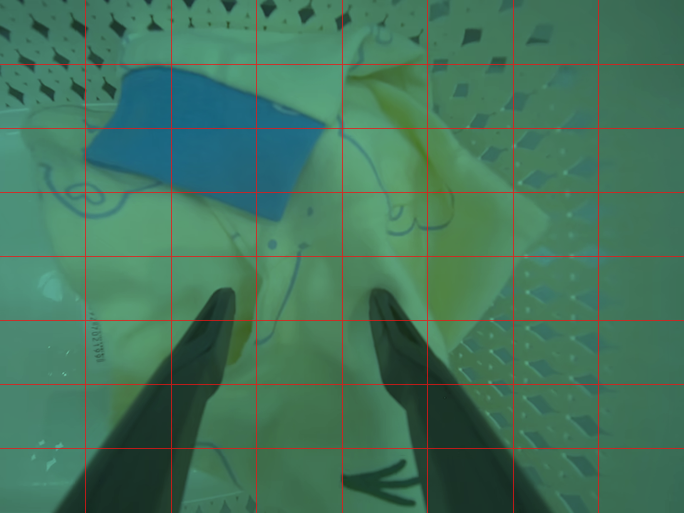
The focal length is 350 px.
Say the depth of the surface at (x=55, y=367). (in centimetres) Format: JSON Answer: {"result_cm": 14.4}
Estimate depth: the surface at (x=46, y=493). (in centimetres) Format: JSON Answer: {"result_cm": 14.5}
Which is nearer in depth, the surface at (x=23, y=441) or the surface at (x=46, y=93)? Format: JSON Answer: {"result": "surface at (x=46, y=93)"}
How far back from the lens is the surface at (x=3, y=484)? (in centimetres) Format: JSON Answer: {"result_cm": 13.9}
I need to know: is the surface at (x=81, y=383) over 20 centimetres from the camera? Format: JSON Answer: {"result": false}
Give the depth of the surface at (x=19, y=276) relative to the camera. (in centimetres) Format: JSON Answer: {"result_cm": 13.5}
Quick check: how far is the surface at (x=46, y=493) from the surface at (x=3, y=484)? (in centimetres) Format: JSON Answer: {"result_cm": 2.0}
